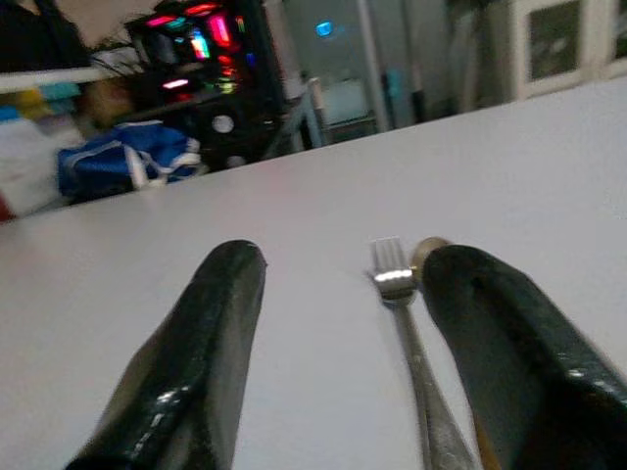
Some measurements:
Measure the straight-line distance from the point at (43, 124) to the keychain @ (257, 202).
No keychain in view, so I can't say.

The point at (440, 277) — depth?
93 mm

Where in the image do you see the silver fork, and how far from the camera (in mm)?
(397, 283), 271 mm

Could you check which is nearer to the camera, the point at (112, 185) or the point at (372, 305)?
the point at (372, 305)

